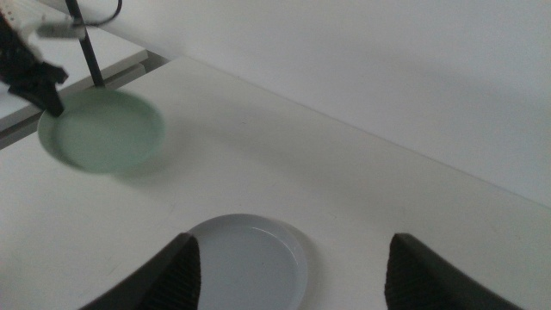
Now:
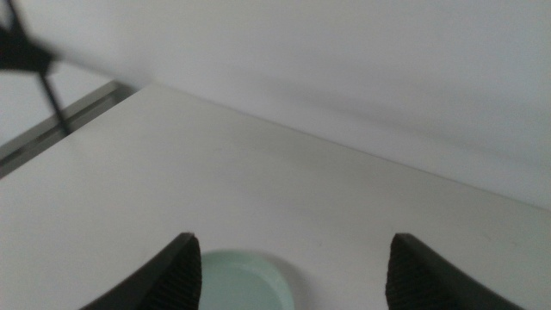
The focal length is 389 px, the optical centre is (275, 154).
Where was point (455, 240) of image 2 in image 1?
[462, 226]
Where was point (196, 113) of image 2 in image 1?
[224, 87]
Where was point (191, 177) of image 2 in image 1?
[216, 146]
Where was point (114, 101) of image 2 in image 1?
[145, 69]
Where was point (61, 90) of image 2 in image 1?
[97, 54]
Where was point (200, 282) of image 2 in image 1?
on the gripper
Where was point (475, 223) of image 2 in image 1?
[483, 212]
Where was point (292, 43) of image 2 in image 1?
[325, 26]
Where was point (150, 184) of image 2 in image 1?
[178, 148]
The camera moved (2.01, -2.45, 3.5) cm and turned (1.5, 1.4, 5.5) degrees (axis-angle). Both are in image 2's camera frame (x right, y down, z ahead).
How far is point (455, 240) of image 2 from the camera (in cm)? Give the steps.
Same point in image 1: (462, 226)
Lens distortion: small
Without the rotation = (462, 226) rotated by (-1.5, -1.4, -5.5) degrees = (458, 218)
Shift in y = 218 - 240 = -22 px
Pixels from centre = 218 - 154 = 64 px
Depth = (focal length * move down - pixels from centre * move ahead) / shift = (389 * (-2.45) - 64 * 3.5) / (-22) = (-953.05 - 224) / (-22) = -1177.05 / (-22) = 53.5 cm
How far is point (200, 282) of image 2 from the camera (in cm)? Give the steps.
Same point in image 1: it moves with the camera, so can't triangulate
Estimated depth ≈ 11.9 cm
